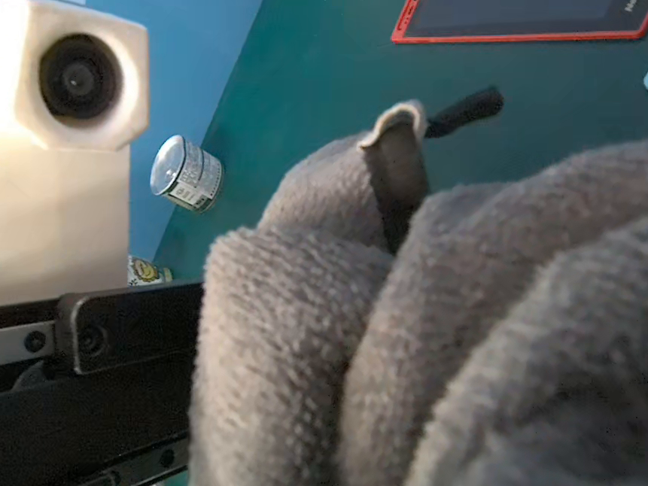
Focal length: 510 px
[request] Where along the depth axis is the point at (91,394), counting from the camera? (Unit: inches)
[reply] About 5.1 in from the camera.
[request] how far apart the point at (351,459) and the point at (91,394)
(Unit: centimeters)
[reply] They're about 9.0 cm apart.
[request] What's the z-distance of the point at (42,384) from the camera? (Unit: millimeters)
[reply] Depth: 121 mm.
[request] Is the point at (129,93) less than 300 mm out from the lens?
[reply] yes
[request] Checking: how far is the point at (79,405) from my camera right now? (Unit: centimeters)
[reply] Looks like 12.6 cm.
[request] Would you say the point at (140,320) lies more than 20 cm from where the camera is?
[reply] no
